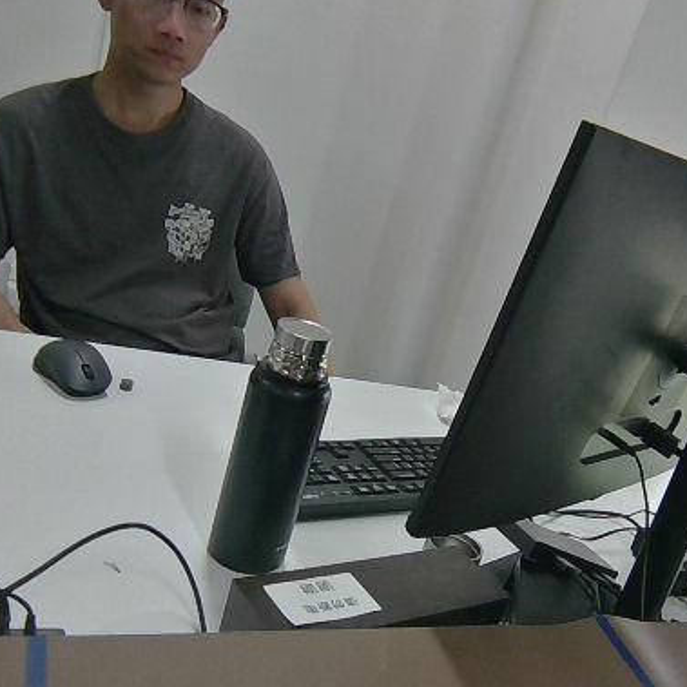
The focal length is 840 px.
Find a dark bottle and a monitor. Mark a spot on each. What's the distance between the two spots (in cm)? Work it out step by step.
Dark bottle: pixel (289, 394), depth ≈ 68.6 cm
Monitor: pixel (658, 254), depth ≈ 64.0 cm
Difference across the image ≈ 31.0 cm
Depth difference = 68.6 - 64.0 = 4.6 cm
Distance = √(difference across the image² + depth difference²) = √(31.0² + 4.6²) = 31.3 cm
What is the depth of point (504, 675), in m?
0.566
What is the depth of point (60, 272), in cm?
134.1
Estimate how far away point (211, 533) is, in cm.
76.2
